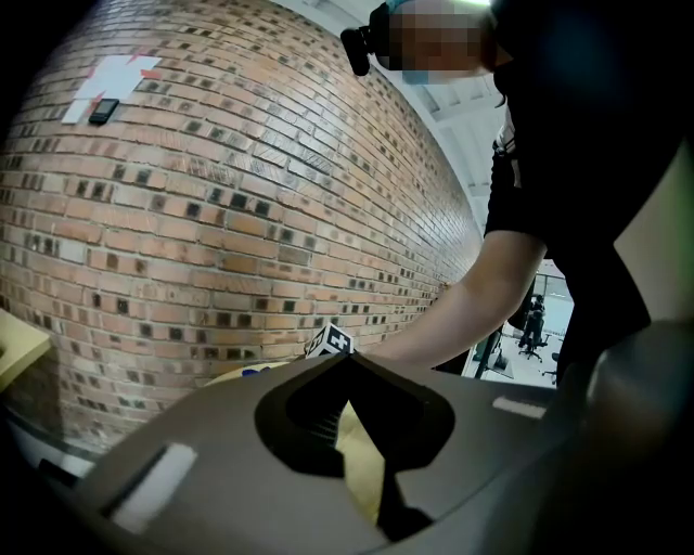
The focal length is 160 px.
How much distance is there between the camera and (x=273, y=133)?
43.1cm

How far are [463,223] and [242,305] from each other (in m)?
2.567

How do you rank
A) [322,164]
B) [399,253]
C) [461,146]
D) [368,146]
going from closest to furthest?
[322,164], [368,146], [399,253], [461,146]

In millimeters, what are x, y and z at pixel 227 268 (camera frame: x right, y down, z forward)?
(-359, -21, 427)

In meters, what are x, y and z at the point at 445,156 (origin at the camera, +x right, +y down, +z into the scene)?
(1.053, -1.279, 1.377)

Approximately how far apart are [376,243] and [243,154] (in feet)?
2.226

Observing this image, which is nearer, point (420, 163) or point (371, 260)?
point (371, 260)

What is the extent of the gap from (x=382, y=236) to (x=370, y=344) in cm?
61.6

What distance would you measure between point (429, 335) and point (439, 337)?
0.64 inches

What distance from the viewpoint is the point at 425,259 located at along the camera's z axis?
1.230 metres

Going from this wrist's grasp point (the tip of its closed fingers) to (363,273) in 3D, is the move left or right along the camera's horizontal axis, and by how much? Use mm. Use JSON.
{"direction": "right", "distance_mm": 73}

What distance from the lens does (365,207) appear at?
743 mm

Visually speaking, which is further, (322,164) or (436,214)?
(436,214)

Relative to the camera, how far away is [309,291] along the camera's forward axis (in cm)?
61.7

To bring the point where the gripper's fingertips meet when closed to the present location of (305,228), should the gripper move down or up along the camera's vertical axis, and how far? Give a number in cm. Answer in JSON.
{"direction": "up", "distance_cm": 22.4}

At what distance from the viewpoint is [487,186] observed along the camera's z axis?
7.029 ft

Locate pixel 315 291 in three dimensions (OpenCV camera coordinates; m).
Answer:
(-0.126, 0.062, 0.632)

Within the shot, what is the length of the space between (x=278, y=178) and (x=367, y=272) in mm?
560

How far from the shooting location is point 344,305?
73.8 cm

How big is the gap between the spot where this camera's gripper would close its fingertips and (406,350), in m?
0.178

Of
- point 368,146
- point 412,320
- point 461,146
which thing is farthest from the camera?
point 461,146

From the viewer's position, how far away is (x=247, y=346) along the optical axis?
48.9cm

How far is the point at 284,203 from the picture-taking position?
0.506m

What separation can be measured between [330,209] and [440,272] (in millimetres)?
1348

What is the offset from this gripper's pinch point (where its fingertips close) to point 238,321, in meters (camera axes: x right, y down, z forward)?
(-0.360, 0.096, 0.352)

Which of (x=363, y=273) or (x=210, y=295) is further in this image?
(x=363, y=273)

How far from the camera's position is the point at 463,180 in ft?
6.154
